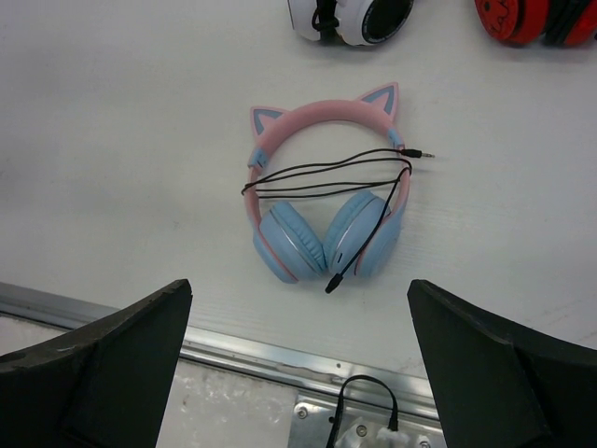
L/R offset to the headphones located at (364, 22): 0.068 metres right
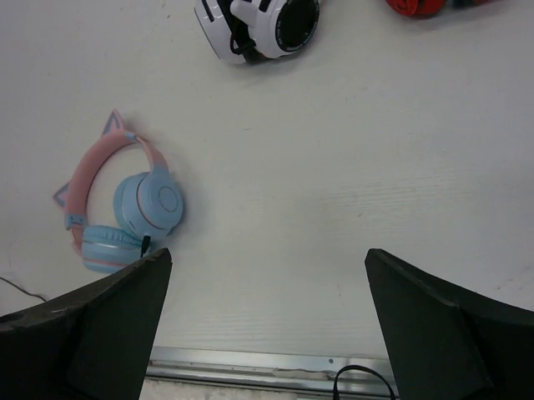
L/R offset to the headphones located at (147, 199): 0.139 metres left
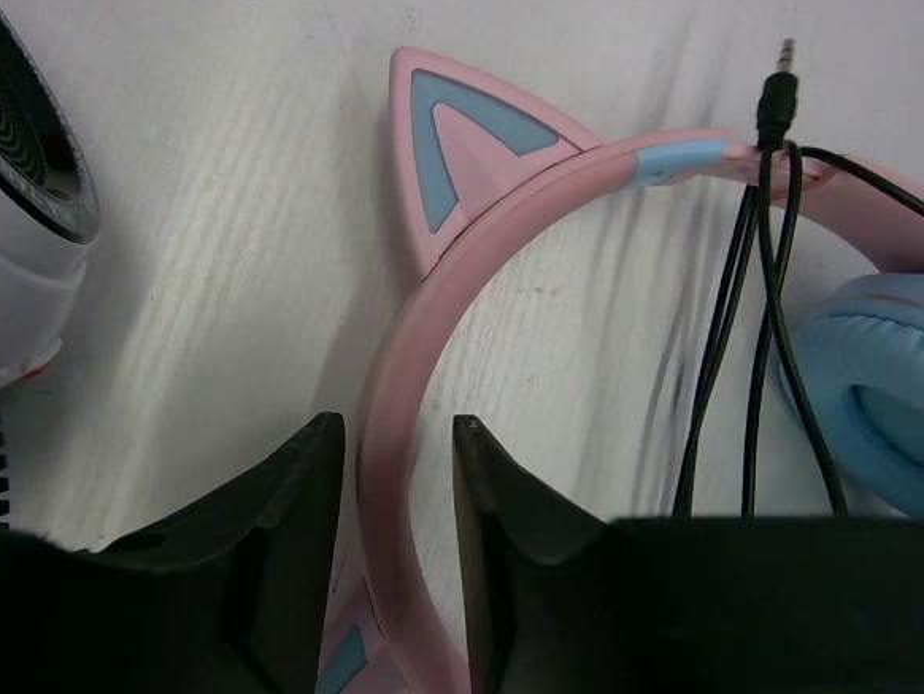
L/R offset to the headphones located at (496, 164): 0.023 metres right
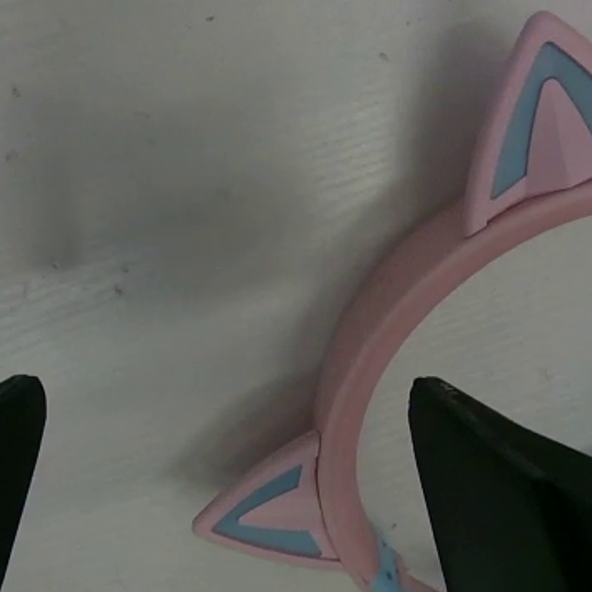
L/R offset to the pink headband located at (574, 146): 0.085 metres right
